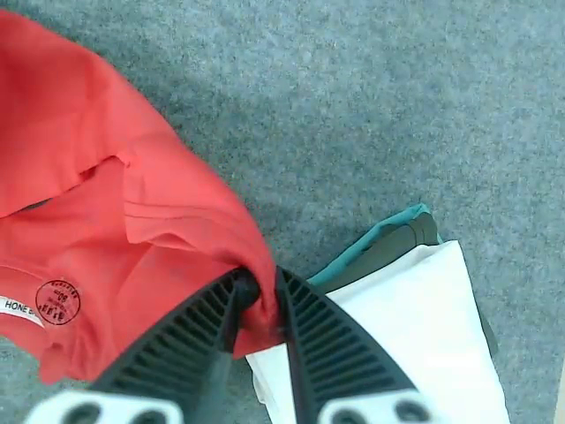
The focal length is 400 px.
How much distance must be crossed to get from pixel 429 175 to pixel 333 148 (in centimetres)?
9.1

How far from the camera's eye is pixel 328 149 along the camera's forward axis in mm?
312

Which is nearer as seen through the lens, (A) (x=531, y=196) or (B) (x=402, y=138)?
(B) (x=402, y=138)

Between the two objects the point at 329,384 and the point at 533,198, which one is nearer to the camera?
the point at 329,384

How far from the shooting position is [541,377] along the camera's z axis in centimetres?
38.8

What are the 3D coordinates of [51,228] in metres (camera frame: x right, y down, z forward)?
(-0.127, 0.008, 0.212)

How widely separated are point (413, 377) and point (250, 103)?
0.741 feet

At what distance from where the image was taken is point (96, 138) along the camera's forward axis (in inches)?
8.05

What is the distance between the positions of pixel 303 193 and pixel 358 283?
0.082m

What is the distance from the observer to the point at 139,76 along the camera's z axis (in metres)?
0.269

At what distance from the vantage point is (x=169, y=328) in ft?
0.325

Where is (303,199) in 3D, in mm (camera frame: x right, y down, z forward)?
(9, -10, 307)

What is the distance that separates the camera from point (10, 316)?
20.8 cm

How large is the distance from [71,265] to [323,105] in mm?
205

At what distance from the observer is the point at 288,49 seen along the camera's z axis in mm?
299

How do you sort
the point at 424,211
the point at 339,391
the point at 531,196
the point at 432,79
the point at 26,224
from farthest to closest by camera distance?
the point at 531,196, the point at 432,79, the point at 424,211, the point at 26,224, the point at 339,391

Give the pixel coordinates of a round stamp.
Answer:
[58, 303]

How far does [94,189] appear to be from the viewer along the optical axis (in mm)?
215
